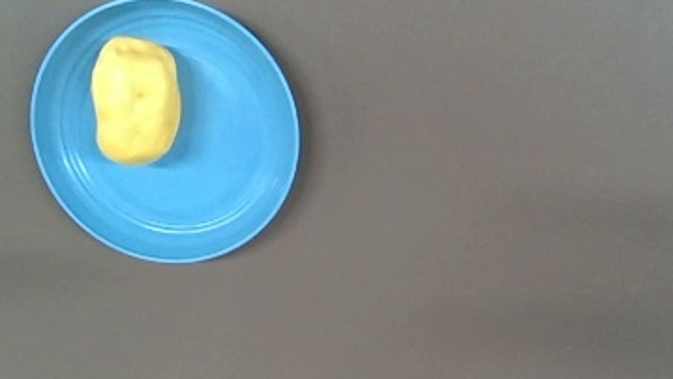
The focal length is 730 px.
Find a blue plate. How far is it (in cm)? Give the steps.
Pixel: (194, 205)
Edges: (67, 30), (263, 226)
Size in pixels = sqrt((263 - 67)**2 + (226 - 30)**2) = 277 px
Physical size ~ 19.7 cm
Depth = focal length * physical size / size in pixels = 730 * 19.7 / 277 = 51.9 cm
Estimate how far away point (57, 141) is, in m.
0.55
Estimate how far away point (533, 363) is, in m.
0.61
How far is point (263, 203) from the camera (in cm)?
55.4
